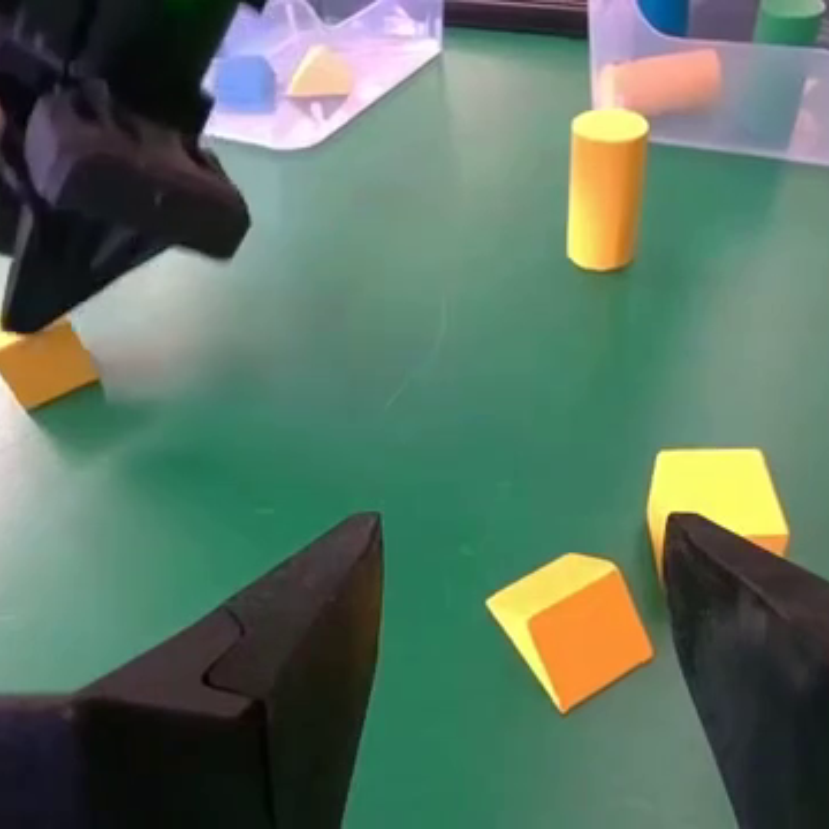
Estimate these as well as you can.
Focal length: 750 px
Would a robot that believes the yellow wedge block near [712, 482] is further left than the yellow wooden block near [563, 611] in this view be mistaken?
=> yes
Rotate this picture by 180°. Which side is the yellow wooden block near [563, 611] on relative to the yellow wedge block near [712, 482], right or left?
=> right
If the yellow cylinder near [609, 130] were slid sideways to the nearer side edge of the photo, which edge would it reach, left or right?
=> right
